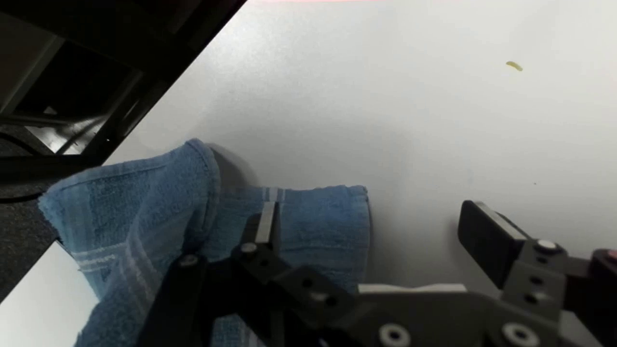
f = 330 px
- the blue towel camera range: 0.216 m
